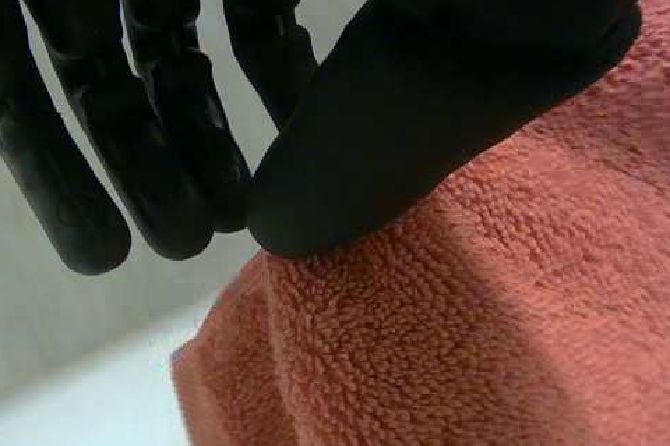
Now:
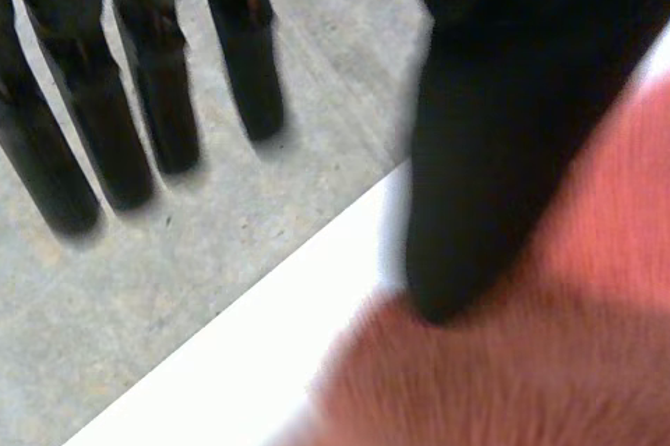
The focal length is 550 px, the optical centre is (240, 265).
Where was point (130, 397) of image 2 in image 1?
[87, 369]
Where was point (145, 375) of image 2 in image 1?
[102, 350]
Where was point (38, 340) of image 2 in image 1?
[20, 304]
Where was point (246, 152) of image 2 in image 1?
hidden
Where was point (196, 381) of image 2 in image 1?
[146, 380]
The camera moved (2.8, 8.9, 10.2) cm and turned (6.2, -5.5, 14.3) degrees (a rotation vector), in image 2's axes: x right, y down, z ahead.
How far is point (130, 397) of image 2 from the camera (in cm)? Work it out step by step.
In image 1: (87, 369)
Lens distortion: small
With the camera's turn undone = (87, 369) rotated by (-6.2, 5.5, -14.3) degrees = (176, 458)
Shift in y = 458 - 397 = 61 px
Pixels from centre = 458 - 265 = 193 px
Depth = (focal length * move down - pixels from centre * move ahead) / shift = (550 * 8.9 - 193 * 10.2) / 61 = (4895 - 1968.6) / 61 = 2926.4 / 61 = 48.0 cm
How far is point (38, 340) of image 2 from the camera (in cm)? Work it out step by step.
In image 1: (20, 304)
Lens distortion: small
With the camera's turn undone = (20, 304) rotated by (-6.2, 5.5, -14.3) degrees = (99, 408)
Shift in y = 408 - 340 = 68 px
Pixels from centre = 408 - 265 = 143 px
Depth = (focal length * move down - pixels from centre * move ahead) / shift = (550 * 8.9 - 143 * 10.2) / 68 = (4895 - 1458.6) / 68 = 3436.4 / 68 = 50.5 cm
